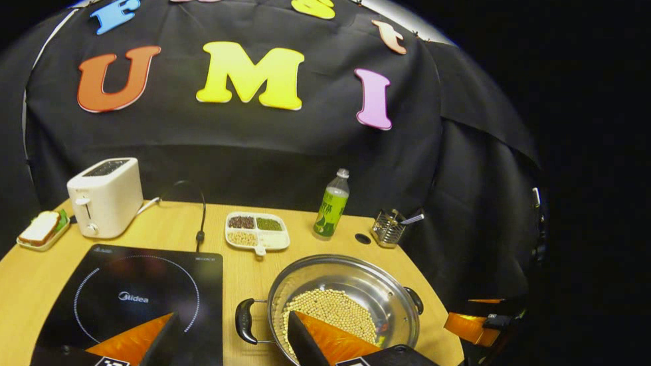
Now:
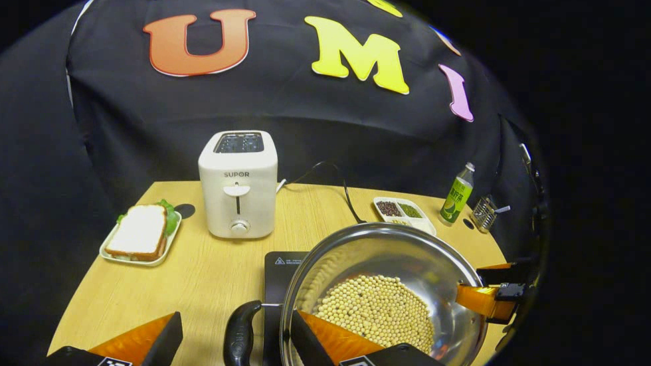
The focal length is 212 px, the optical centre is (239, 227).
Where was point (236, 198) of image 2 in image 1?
[85, 207]
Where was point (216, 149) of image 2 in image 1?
[88, 173]
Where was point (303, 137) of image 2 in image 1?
[185, 161]
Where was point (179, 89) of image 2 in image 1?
[93, 122]
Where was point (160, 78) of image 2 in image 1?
[81, 112]
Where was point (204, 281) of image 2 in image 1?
[63, 262]
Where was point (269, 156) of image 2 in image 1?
[108, 178]
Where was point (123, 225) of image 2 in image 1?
[33, 224]
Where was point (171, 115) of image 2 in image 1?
[86, 144]
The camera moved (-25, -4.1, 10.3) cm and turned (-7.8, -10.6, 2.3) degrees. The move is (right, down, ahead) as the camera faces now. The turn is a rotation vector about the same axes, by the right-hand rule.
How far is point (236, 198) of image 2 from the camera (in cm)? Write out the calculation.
Same point in image 1: (85, 207)
Lens distortion: too large to triangulate
Estimated depth ≈ 30.3 cm
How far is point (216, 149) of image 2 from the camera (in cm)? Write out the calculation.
Same point in image 1: (88, 173)
Lens distortion: too large to triangulate
Estimated depth ≈ 32.8 cm
